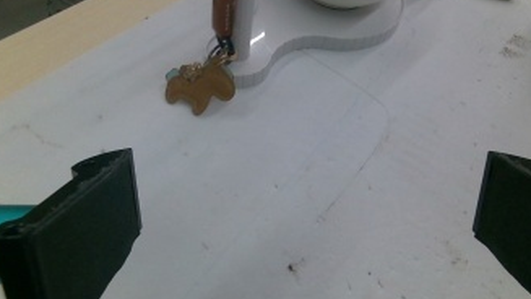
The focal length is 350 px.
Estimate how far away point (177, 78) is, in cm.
27.7
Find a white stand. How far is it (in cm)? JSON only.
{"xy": [296, 25], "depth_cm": 33.2}
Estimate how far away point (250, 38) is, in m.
0.290
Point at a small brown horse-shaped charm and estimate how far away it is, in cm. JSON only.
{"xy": [203, 82], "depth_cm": 27.5}
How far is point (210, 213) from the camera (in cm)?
23.9
